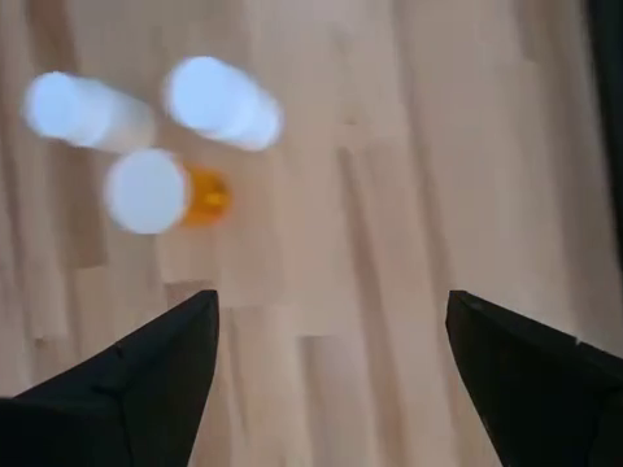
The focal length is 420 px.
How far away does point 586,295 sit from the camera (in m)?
0.231

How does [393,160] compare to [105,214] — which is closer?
[393,160]

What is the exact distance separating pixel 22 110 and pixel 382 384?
0.329 meters

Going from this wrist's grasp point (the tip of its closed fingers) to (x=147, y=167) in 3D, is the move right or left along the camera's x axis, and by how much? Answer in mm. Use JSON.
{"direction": "left", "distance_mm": 92}

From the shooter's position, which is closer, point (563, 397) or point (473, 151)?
point (563, 397)

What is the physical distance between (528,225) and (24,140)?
0.357m

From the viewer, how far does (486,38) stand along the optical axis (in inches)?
9.35

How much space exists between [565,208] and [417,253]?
82 millimetres

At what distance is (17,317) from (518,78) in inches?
15.27

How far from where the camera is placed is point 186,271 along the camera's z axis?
286mm

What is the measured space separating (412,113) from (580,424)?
210mm

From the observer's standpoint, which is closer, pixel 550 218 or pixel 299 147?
pixel 550 218

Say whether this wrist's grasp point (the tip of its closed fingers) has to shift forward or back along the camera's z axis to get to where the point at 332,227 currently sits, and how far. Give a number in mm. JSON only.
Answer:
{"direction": "forward", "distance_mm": 152}

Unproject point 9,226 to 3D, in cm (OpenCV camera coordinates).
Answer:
(-23.7, -0.6, 32.0)

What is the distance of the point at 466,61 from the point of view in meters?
0.240

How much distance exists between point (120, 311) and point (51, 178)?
4.52 inches

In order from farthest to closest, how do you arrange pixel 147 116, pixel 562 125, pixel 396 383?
pixel 147 116 > pixel 396 383 > pixel 562 125

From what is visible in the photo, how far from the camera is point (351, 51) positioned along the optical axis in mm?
255

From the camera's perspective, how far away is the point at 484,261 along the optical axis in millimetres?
242

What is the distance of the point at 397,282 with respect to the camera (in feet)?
0.833

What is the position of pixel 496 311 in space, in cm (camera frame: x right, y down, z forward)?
(4.0, 1.7, 9.2)

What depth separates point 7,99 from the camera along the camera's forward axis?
31.6 centimetres

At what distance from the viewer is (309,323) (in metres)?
0.267

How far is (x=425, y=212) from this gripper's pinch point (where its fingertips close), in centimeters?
15.5

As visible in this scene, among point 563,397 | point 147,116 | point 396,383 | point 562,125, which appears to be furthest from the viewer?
point 147,116

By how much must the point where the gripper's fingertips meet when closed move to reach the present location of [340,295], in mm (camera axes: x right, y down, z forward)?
(11, 19, 153)

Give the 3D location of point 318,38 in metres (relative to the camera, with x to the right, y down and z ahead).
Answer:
(0.004, -0.120, 0.259)
